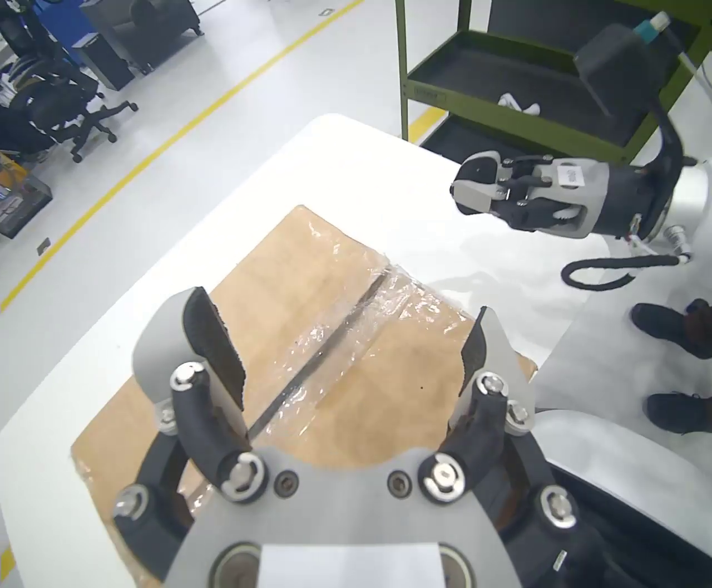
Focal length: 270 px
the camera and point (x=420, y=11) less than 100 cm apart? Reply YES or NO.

NO

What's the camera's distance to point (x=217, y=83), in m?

Approx. 2.008 m

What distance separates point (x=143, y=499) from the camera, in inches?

Approx. 2.5 in

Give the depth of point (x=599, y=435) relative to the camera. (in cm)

Approx. 49.0 cm

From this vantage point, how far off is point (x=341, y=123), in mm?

Approx. 549 mm

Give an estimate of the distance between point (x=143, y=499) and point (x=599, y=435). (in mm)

Approx. 736 mm

